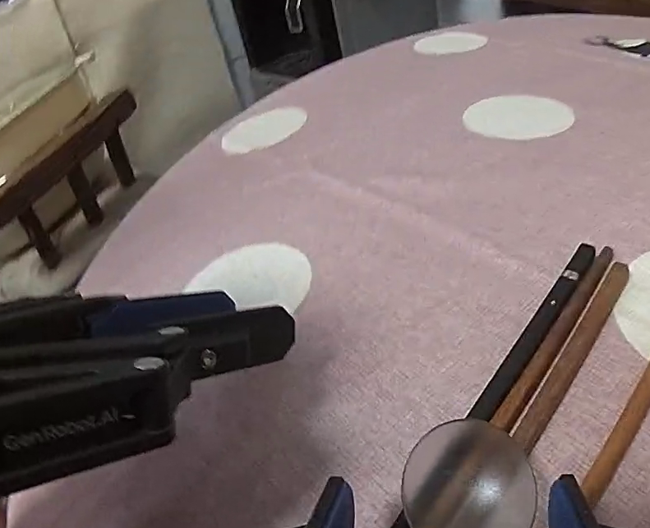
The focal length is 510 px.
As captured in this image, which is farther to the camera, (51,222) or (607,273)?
(51,222)

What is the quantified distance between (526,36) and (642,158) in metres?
0.25

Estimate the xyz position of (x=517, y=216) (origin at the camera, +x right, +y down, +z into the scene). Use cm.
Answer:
(8.7, -2.4, 22.1)

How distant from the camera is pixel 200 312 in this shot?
191 mm

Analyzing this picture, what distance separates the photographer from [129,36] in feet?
3.02

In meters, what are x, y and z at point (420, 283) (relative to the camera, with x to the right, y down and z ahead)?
(0.039, 0.008, 0.205)

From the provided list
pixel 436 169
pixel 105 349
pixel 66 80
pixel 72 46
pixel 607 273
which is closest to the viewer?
pixel 105 349

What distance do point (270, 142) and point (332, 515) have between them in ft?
0.99

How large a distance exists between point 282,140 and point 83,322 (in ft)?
0.72

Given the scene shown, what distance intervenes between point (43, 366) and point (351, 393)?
4.27 inches

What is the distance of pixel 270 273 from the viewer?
0.789ft

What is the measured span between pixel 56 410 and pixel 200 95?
110.0cm

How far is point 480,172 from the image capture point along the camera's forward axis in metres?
0.26

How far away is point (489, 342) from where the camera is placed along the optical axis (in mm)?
172

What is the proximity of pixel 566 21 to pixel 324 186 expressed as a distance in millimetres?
367

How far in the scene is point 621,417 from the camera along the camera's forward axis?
0.421 ft

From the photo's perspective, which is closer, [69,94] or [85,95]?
[69,94]

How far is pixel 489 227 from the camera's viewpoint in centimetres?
22.0

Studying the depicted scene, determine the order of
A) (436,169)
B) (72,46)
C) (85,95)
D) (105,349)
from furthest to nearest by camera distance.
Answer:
(72,46), (85,95), (436,169), (105,349)

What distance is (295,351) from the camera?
19.8cm

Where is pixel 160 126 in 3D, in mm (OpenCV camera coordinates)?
(-370, -307, 1049)

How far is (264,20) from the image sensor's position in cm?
100.5

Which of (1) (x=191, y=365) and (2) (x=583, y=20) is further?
(2) (x=583, y=20)
